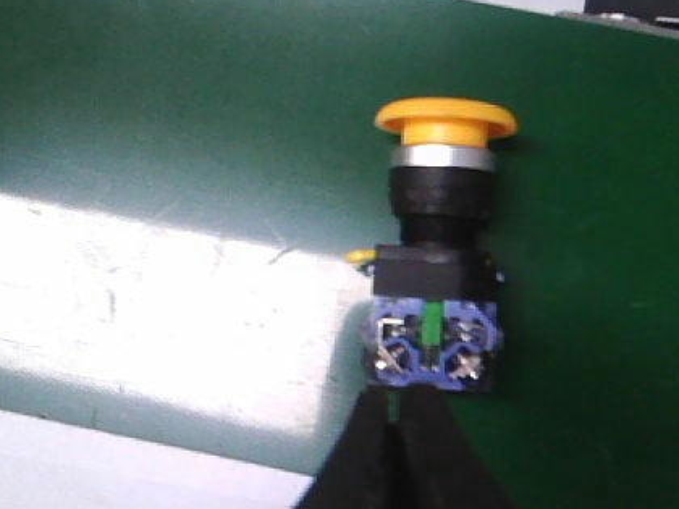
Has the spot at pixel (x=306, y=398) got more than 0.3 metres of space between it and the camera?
No.

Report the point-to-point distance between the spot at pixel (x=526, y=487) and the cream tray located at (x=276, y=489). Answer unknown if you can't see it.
unknown

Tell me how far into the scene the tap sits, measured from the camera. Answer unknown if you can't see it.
unknown

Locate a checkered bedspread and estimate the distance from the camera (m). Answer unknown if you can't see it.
unknown

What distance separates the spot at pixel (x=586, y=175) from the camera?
0.232 metres.

